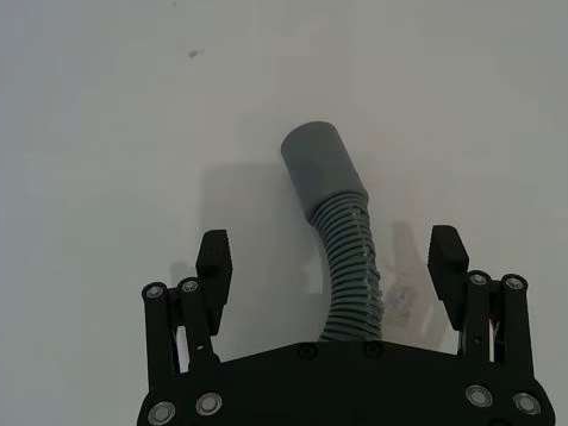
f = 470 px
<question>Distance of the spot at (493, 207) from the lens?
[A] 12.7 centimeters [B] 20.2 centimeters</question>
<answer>[B]</answer>
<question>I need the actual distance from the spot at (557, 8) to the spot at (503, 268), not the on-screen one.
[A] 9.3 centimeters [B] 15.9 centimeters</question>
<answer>[B]</answer>
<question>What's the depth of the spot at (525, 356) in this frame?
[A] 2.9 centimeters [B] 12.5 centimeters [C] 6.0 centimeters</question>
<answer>[B]</answer>
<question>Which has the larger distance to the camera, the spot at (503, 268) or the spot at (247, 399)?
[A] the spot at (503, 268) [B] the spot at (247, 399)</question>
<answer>[A]</answer>
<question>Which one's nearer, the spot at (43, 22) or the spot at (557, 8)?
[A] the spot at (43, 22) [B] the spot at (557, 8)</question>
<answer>[B]</answer>
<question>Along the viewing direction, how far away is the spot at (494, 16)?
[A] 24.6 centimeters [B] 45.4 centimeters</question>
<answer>[A]</answer>
